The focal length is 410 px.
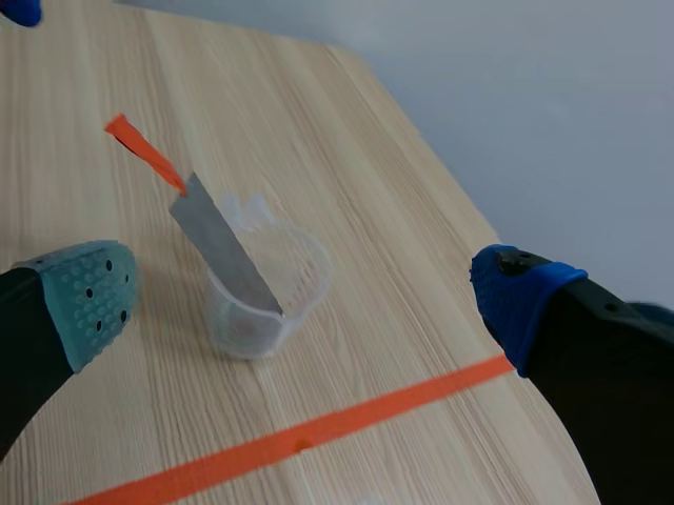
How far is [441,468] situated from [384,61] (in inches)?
29.14

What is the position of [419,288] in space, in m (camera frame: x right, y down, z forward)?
(0.086, 0.044, 0.465)

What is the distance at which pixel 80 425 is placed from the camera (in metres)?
0.264

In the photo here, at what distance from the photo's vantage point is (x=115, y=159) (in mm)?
417

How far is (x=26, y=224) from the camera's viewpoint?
1.106ft

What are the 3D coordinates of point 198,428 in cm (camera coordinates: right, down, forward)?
(-10.2, 12.7, 28.9)

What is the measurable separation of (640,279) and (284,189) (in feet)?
3.464

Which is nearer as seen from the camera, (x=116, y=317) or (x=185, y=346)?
(x=116, y=317)

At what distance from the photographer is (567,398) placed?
0.270ft

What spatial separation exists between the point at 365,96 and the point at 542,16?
0.343m

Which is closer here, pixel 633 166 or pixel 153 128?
pixel 153 128

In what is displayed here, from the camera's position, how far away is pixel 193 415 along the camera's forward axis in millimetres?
294

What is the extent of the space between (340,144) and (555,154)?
55.3cm

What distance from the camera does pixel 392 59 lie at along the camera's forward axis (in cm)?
81.7

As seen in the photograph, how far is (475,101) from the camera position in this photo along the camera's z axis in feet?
2.765

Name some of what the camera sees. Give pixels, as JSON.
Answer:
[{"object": "clear beaker", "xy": [249, 328]}]

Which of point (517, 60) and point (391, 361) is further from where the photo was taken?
point (517, 60)

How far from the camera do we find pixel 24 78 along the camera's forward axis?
0.440 m
